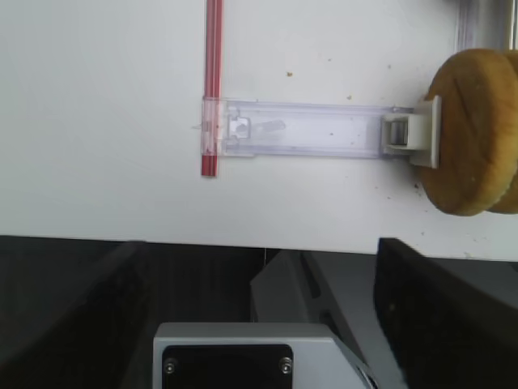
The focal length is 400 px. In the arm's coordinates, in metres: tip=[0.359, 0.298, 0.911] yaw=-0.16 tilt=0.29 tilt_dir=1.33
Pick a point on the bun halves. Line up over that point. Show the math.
Bun halves: at (473, 134)
Where the gripper would land: (254, 197)
Gap right in the picture ≈ 0.105 m
Gap up in the picture ≈ 0.040 m
Picture right, in the arm's axes = (cos(yaw), sin(yaw)) = (cos(-0.16), sin(-0.16)) = (0.987, -0.159)
Picture up, in the arm's axes = (-sin(yaw), cos(yaw)) = (0.159, 0.987)
Move = gap right × picture right + gap up × picture up = 0.105 × (0.987, -0.159) + 0.040 × (0.159, 0.987) = (0.110, 0.023) m
Target = tip + move = (0.359, 0.298) + (0.110, 0.023) = (0.469, 0.321) m
Length of the move = √(0.110² + 0.023²) = 0.112 m
Lined up before the move (within 0.02 m)? 0.112 ≥ 0.02, so no
